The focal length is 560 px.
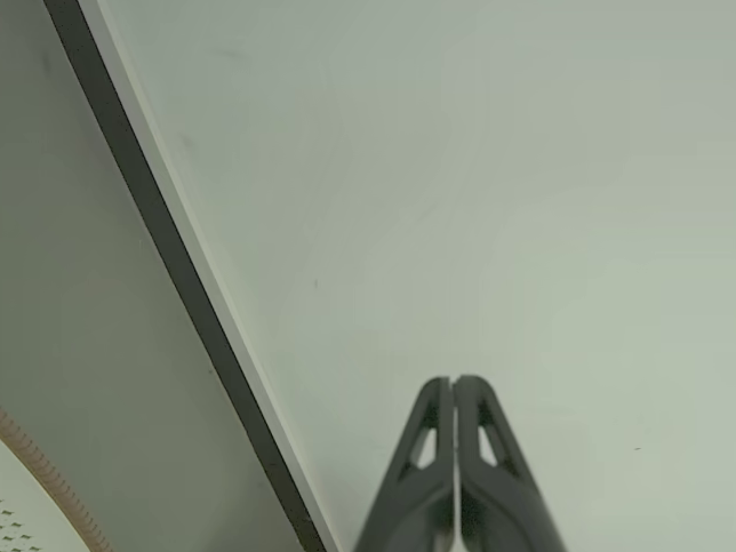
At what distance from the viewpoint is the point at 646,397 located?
2.348 ft

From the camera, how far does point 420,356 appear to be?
77.2 centimetres

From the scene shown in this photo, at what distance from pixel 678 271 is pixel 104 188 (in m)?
0.703

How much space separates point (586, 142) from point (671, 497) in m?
0.557

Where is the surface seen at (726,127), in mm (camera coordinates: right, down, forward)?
(383, -162, 572)

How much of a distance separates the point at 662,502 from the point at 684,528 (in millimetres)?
69

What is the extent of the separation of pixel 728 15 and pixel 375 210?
0.423m

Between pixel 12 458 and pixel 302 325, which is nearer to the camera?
pixel 12 458

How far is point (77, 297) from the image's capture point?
65.9cm

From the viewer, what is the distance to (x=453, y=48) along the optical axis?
2.008 feet

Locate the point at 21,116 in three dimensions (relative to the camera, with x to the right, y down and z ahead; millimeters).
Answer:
(-356, -163, 641)

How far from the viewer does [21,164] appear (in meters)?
0.628

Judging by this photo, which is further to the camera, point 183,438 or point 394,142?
point 183,438

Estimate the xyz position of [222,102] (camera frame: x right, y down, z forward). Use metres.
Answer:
(-0.165, -0.198, 0.698)

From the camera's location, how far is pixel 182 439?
30.24 inches

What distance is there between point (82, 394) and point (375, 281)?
0.360 meters

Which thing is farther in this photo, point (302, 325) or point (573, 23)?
point (302, 325)

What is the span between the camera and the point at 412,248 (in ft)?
2.336

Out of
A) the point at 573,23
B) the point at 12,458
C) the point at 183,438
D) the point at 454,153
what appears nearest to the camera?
the point at 12,458

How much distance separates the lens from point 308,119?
68.0 cm

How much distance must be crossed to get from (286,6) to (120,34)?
20.0 cm

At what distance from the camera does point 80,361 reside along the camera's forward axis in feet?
2.118

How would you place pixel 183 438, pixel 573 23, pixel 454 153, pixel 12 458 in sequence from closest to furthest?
pixel 12 458 → pixel 573 23 → pixel 454 153 → pixel 183 438
